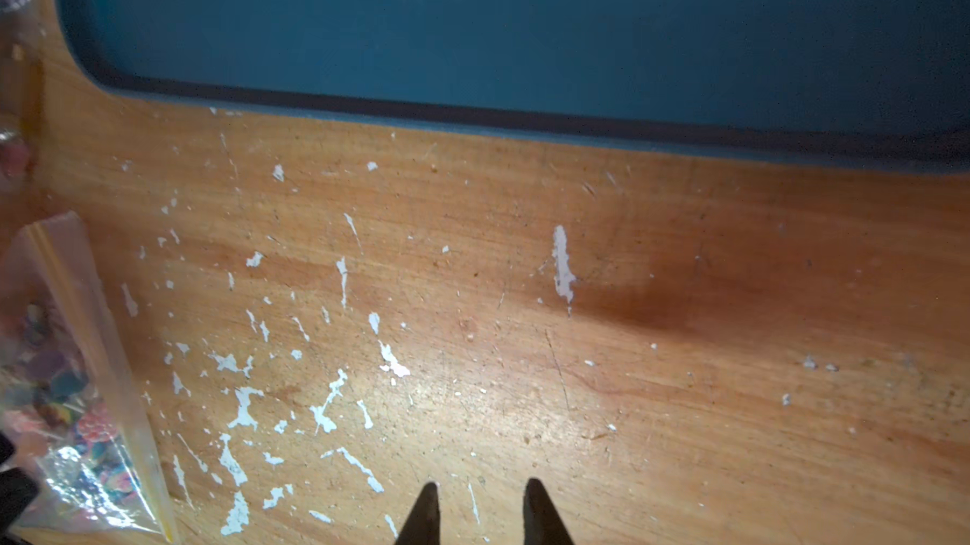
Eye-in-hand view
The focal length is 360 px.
The lateral offset of the bag at (77, 372) from the gripper fingertips is 24.8 cm to the left.
The camera sees the bag at (77, 372) at a depth of 21.9 cm.
